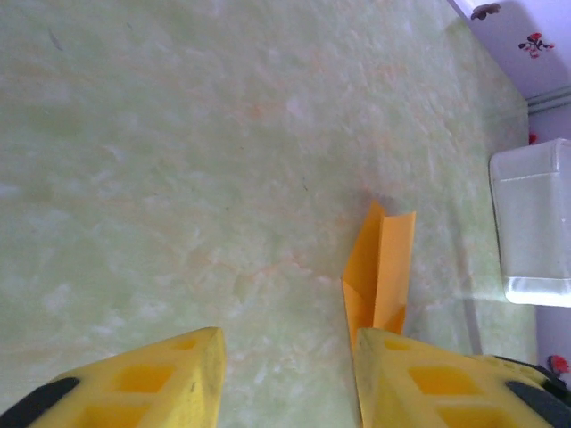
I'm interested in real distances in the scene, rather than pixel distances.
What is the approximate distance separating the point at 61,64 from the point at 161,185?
0.274ft

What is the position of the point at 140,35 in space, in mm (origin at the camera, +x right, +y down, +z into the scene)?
(-92, -113, 219)

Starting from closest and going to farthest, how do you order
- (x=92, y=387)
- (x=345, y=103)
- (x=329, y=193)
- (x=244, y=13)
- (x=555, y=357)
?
(x=92, y=387) → (x=244, y=13) → (x=329, y=193) → (x=345, y=103) → (x=555, y=357)

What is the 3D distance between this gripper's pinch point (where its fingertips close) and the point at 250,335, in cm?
16.7

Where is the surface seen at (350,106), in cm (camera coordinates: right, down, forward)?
(6.4, -10.7, 34.9)

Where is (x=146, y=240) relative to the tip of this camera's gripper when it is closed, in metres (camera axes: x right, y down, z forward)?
(-0.084, -0.014, 0.115)

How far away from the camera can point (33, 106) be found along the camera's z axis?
18.0cm

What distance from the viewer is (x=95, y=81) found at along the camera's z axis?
20.0 cm

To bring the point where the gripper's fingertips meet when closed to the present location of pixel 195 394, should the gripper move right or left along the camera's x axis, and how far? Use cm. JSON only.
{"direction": "left", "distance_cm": 1.9}

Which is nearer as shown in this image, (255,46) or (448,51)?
(255,46)

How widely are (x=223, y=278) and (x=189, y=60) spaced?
0.152m

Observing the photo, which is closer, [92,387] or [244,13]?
[92,387]

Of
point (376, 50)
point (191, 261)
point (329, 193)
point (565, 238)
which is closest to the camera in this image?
point (191, 261)

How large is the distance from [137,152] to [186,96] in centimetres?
5.3

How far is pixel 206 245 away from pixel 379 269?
0.163 m

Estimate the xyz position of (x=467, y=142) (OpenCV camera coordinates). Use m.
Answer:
(0.273, -0.107, 0.523)

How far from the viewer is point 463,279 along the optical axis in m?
0.473

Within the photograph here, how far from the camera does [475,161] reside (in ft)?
1.757

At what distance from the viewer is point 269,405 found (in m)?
0.254

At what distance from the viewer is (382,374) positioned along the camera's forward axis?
0.237 ft

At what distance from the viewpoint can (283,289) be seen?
0.894ft

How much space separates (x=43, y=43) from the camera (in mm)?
185

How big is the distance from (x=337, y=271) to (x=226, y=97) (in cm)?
17.4

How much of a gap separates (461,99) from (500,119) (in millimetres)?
163

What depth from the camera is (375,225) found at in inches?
13.98

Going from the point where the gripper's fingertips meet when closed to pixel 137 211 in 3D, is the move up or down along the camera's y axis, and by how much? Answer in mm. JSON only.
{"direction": "up", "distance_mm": 31}

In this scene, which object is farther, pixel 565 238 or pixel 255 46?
pixel 565 238
